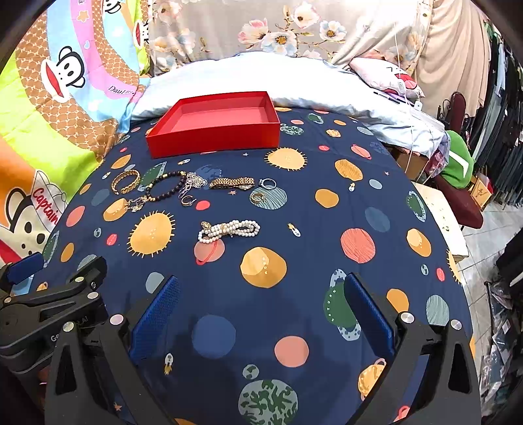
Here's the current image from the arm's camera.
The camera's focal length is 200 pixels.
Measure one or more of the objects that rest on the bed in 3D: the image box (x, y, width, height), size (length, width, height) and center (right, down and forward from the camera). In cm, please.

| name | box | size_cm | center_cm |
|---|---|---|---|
| white pearl bracelet | [198, 220, 62, 24] | [6.9, 1.7, 1.6] | [-3.8, 2.0, 22.3] |

